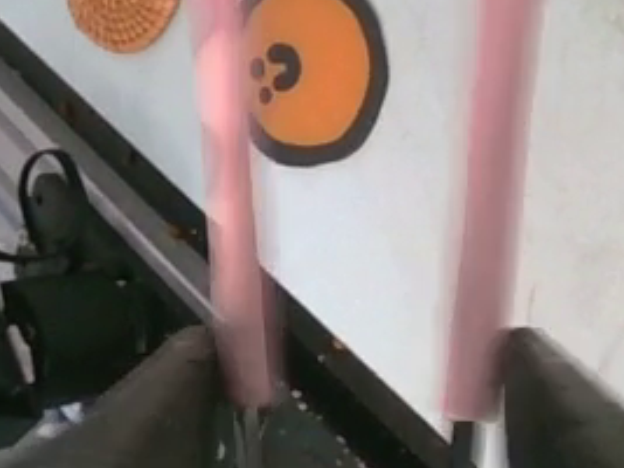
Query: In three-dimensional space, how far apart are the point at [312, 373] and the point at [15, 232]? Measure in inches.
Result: About 9.2 in
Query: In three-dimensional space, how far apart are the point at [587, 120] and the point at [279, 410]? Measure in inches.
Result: About 7.6 in
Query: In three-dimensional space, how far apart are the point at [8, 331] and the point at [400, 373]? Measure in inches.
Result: About 6.5 in
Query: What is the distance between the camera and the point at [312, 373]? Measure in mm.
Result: About 432 mm
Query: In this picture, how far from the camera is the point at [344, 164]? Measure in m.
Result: About 0.404 m
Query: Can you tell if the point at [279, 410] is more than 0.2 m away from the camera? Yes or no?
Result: Yes
